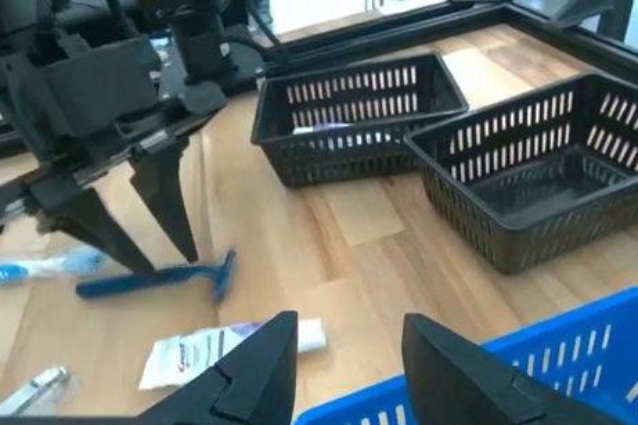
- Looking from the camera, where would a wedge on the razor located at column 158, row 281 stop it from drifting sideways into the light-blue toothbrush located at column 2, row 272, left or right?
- Left
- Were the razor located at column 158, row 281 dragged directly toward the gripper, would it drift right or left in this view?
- Right
